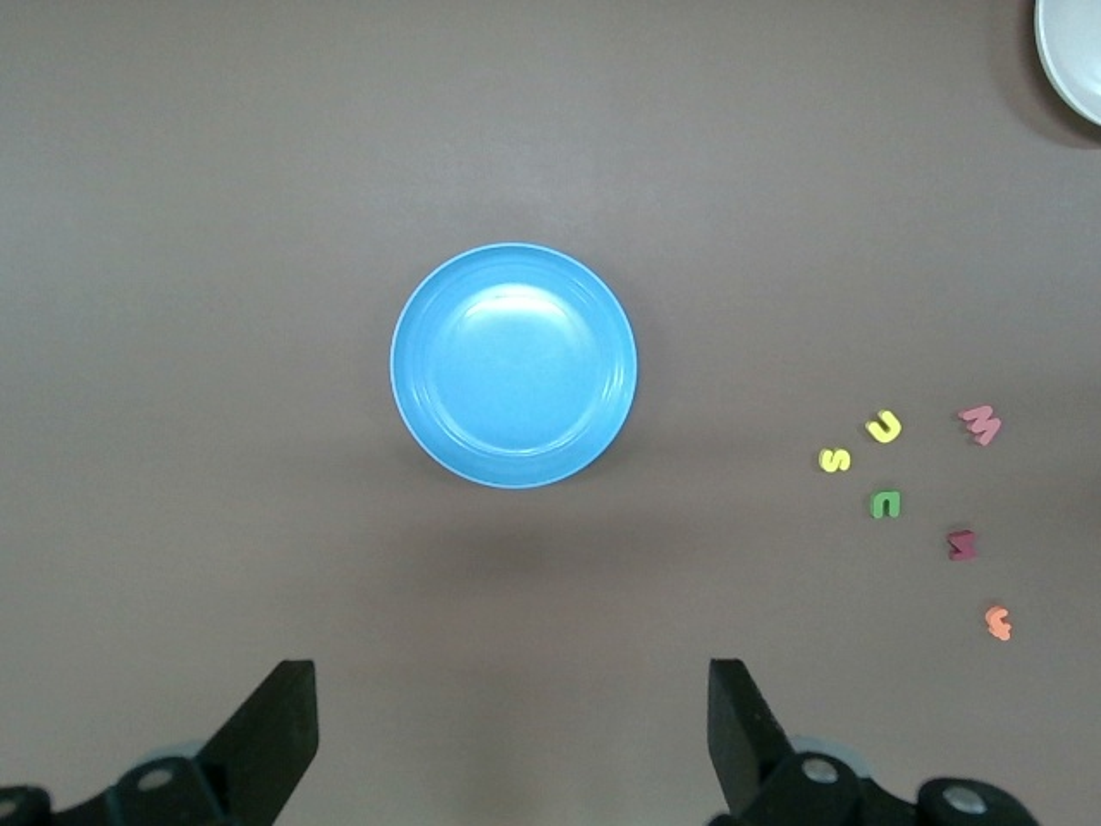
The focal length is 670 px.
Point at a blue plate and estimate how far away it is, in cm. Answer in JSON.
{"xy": [513, 362], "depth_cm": 55.5}
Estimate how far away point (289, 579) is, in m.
0.59
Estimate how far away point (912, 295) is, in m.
0.56
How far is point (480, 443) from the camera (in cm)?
56.3
